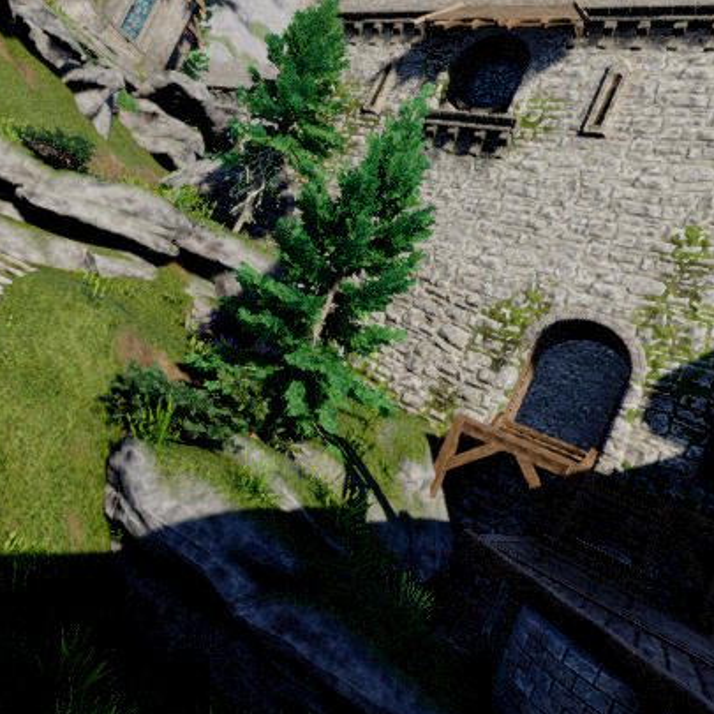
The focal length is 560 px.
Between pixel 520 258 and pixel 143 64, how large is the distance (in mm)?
27301

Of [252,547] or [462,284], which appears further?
[462,284]

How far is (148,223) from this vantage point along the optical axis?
45.7 ft

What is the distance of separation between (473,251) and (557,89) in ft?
20.4

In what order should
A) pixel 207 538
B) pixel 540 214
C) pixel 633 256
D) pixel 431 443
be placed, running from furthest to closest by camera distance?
pixel 540 214
pixel 633 256
pixel 431 443
pixel 207 538

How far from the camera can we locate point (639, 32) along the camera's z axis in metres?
18.5

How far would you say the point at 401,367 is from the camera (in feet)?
59.8

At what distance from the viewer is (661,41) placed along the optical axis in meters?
18.3

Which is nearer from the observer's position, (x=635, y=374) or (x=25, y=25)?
(x=635, y=374)

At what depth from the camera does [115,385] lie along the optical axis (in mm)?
8534

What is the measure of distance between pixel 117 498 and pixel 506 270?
46.2ft

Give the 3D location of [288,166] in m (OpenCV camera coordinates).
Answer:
(-3.00, -8.16, 23.44)

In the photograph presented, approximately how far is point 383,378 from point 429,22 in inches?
572

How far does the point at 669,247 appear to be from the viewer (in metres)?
16.7

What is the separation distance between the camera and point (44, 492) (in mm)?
7268

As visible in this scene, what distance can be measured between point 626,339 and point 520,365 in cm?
287

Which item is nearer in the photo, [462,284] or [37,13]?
[462,284]

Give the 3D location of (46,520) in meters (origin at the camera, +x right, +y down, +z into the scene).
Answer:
(-4.06, 2.13, 7.07)

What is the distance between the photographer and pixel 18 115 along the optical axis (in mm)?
17808

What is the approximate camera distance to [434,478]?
1478cm

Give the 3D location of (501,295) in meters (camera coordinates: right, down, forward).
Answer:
(4.43, -1.99, 18.25)

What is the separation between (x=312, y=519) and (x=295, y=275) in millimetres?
5340

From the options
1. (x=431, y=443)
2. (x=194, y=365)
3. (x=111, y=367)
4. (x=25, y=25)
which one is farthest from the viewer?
(x=25, y=25)
